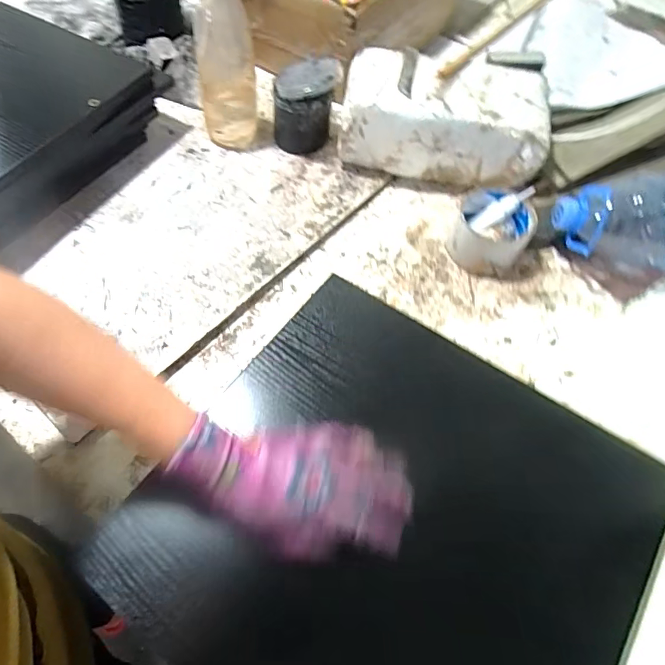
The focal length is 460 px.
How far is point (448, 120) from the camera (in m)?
0.515
